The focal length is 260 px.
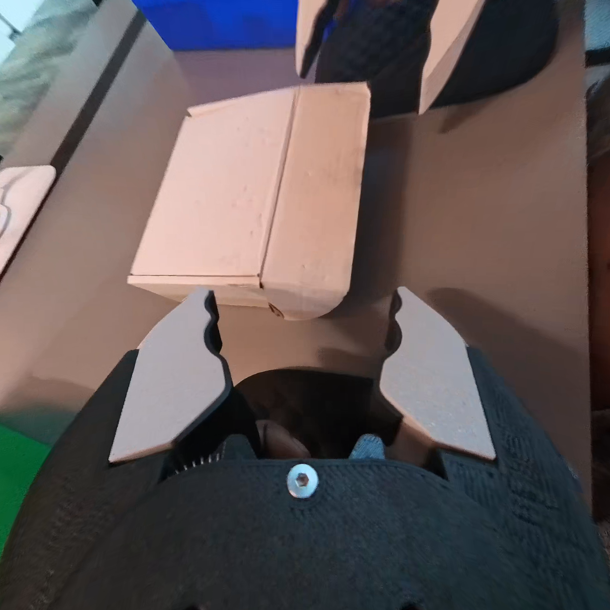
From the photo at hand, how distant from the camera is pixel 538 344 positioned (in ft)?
0.468

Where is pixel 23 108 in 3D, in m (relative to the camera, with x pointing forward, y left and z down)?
(2.396, 2.631, -1.837)

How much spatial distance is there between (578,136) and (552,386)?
0.167 m

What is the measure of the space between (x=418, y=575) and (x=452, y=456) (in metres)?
0.025

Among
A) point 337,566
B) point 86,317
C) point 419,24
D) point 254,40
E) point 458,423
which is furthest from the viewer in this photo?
point 254,40

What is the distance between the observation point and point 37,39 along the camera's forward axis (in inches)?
112.91

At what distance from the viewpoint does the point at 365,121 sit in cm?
16.7

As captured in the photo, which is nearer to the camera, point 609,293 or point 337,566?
point 337,566

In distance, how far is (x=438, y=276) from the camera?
0.169 meters

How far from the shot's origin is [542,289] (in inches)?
5.89

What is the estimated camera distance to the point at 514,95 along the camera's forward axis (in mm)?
192

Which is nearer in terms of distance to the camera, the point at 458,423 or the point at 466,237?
the point at 458,423

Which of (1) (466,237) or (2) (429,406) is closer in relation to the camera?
(2) (429,406)

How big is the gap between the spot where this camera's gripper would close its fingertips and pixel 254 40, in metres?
0.349

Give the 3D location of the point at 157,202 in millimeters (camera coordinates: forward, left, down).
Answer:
(194, 112, -78)

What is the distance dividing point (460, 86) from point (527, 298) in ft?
0.553

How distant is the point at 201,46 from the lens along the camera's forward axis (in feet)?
1.123

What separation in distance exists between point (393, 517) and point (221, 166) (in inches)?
8.22

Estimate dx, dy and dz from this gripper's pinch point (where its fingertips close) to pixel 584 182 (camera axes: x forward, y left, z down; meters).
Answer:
(0.017, -0.176, -0.067)

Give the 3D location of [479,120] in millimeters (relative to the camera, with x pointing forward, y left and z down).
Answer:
(195, -133, -140)

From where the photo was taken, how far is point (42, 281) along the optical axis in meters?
0.296

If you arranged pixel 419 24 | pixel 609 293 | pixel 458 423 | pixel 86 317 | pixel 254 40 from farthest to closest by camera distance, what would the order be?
pixel 254 40
pixel 86 317
pixel 419 24
pixel 609 293
pixel 458 423

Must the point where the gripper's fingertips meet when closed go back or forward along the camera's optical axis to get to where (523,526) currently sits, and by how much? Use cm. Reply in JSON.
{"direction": "back", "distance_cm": 9.7}

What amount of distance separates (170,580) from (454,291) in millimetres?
178

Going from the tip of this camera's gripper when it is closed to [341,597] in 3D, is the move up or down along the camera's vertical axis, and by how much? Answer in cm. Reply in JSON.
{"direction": "down", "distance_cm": 5.2}

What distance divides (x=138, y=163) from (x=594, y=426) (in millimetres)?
474

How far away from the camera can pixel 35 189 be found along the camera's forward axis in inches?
14.12
